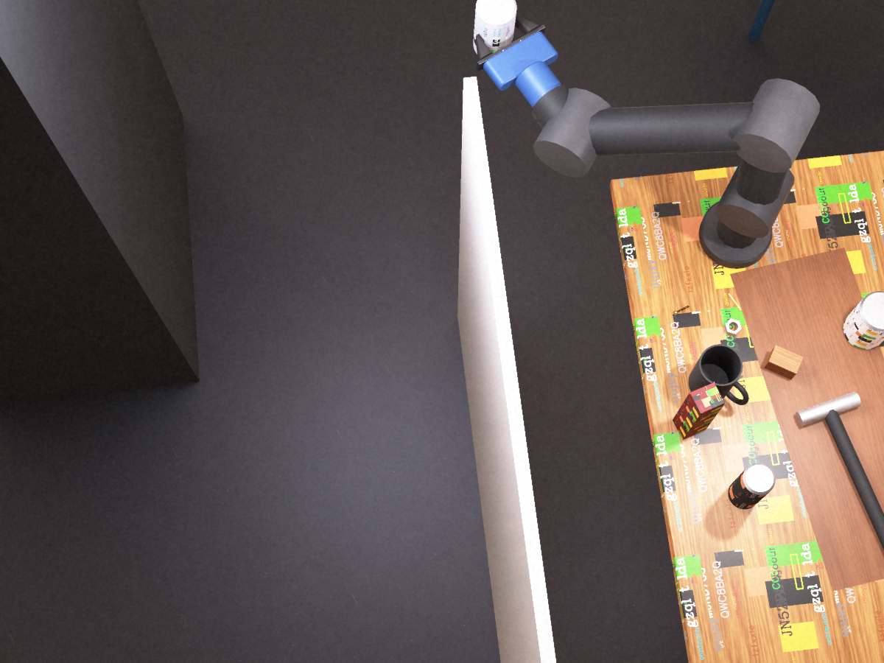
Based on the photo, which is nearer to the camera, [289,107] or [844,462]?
[844,462]

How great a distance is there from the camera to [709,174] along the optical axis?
2.57 meters

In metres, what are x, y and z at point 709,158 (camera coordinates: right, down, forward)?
(0.650, -0.421, 3.371)

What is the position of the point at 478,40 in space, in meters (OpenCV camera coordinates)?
(0.060, -0.476, 2.273)

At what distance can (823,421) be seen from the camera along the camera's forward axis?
2.42 metres

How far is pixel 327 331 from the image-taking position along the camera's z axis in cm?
323.7

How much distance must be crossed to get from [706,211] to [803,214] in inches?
7.31

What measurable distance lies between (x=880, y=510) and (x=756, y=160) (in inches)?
25.83

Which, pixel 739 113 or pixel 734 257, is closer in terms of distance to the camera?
pixel 739 113

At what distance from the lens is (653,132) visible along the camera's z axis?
2154 millimetres

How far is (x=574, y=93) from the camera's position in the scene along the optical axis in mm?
2210

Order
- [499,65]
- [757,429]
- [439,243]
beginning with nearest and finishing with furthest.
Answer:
[499,65] → [757,429] → [439,243]

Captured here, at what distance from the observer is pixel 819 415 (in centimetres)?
240.0

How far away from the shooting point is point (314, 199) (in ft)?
10.96

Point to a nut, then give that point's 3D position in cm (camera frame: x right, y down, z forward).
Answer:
(734,323), at (51.9, -1.5, 247.0)

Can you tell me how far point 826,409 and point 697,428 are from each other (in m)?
0.24

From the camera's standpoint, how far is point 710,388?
7.394ft

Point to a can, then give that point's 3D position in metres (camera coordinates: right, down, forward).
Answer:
(495,23), at (0.086, -0.495, 2.229)

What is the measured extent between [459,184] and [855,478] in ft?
4.37
